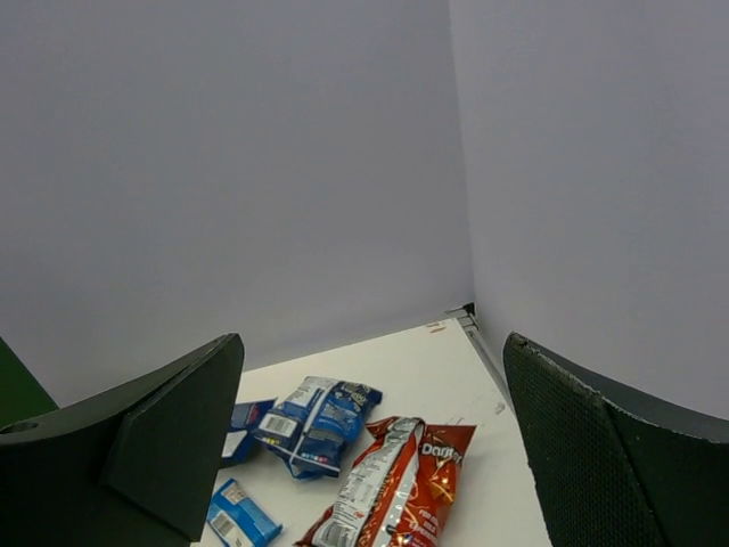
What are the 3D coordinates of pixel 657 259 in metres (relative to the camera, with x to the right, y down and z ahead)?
(0.239, -0.018, 0.374)

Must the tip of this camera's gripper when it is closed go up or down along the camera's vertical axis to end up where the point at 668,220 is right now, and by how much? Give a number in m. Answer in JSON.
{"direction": "up", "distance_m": 0.066}

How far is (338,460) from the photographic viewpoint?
1.992 ft

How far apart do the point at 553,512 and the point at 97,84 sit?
76.1 cm

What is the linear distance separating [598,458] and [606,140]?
39.3 centimetres

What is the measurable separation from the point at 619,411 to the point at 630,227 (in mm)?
377

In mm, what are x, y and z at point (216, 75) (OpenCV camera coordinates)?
(-230, -301, 653)

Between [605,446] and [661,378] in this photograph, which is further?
[661,378]

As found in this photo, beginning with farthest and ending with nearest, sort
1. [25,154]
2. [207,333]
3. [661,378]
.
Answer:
1. [207,333]
2. [25,154]
3. [661,378]

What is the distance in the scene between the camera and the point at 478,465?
606 mm

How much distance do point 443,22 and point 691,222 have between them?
50.5 centimetres

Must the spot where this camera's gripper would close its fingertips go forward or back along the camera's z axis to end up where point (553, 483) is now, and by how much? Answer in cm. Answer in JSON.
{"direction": "back", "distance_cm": 4.2}

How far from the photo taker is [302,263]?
0.82m

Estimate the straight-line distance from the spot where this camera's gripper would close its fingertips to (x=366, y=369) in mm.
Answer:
677

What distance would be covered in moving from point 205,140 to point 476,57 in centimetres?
42.3

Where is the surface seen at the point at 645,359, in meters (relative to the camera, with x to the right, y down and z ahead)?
(0.256, 0.074, 0.419)

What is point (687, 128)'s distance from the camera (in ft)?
1.04

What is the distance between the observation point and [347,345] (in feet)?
2.88

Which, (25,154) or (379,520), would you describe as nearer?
(379,520)

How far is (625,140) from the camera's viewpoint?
379 mm

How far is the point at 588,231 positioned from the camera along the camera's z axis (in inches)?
18.33

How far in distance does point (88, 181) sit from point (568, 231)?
0.70m

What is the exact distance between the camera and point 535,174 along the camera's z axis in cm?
54.6

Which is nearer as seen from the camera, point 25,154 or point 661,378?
point 661,378

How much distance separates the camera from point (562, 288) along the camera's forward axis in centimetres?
54.7

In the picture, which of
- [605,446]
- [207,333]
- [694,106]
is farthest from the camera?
[207,333]

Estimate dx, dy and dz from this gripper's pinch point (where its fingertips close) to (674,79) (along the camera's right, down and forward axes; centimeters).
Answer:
(21.7, -16.2, 16.7)
